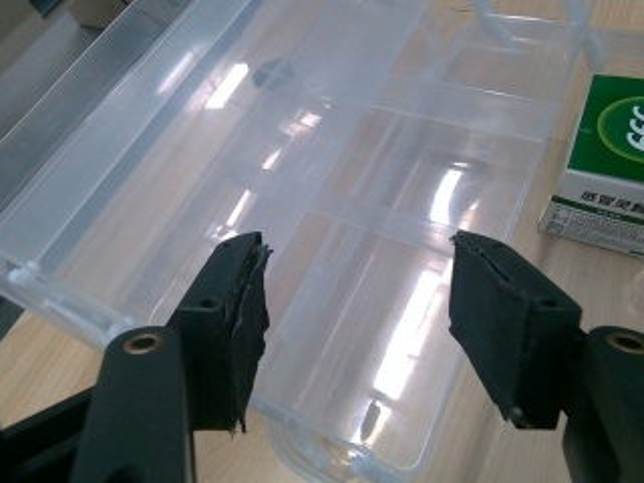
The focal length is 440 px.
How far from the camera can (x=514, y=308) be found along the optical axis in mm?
76

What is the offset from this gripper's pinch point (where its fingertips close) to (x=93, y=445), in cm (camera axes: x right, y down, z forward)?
(-3.3, 1.6, -6.6)

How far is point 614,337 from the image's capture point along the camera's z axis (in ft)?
0.221

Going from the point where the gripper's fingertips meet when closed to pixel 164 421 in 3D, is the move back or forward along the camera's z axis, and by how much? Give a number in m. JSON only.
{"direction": "back", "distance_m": 0.062}

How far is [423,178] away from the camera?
380 millimetres

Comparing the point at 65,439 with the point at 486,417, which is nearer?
the point at 65,439

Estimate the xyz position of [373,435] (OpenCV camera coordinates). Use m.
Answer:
(0.034, 0.130, 0.292)

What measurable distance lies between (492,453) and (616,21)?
41.4 cm

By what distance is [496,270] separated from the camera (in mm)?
85

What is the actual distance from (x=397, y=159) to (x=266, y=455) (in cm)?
26.3

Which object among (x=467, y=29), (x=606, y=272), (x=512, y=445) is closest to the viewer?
(x=512, y=445)

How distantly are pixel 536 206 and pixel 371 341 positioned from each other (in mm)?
168

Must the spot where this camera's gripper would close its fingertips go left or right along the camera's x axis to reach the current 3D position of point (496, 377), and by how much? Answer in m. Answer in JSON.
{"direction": "right", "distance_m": 0.025}

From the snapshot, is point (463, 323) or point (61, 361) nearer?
point (463, 323)

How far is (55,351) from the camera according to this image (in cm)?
37.6

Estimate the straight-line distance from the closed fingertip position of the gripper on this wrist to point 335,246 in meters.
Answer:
0.254

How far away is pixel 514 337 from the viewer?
2.99 inches

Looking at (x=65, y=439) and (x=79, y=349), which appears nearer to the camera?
(x=65, y=439)

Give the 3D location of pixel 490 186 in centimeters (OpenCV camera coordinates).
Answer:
(13.9, -4.6, 36.3)

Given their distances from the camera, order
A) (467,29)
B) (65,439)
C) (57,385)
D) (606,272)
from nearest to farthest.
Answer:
(65,439)
(606,272)
(57,385)
(467,29)

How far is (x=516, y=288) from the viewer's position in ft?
0.253

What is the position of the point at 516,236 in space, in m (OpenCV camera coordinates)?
(0.149, -0.004, 0.338)

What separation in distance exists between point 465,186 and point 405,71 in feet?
0.488

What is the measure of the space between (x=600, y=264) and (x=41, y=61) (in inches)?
83.02

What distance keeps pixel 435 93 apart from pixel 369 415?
29.7 cm

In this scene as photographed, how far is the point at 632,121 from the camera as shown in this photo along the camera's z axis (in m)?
0.273

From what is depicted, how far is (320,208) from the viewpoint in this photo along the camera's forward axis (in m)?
0.387
